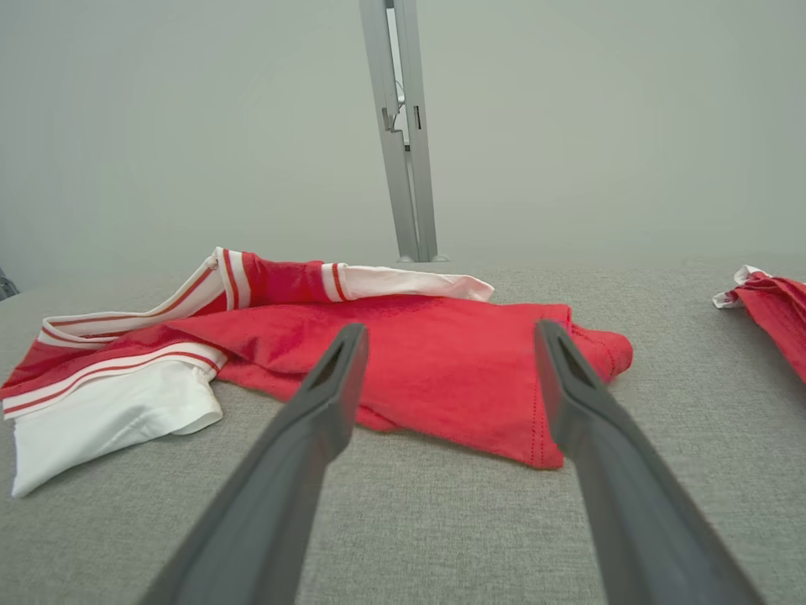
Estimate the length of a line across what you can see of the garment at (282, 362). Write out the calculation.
Actual size ≈ 44.0 cm
Edge pixels: (10, 377), (629, 345)
Size in the image = √((629 − 10)² + (377 − 345)²) = 620 px
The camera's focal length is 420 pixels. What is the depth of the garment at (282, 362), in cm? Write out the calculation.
Depth = focal length × actual size / size in the image = 420 × 44.0 / 620 = 29.8 cm
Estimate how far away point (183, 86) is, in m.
0.693
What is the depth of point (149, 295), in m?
0.467
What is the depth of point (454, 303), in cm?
32.5
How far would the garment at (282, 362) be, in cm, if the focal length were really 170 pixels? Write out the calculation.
Depth = focal length × actual size / size in the image = 170 × 44.0 / 620 = 12.1 cm
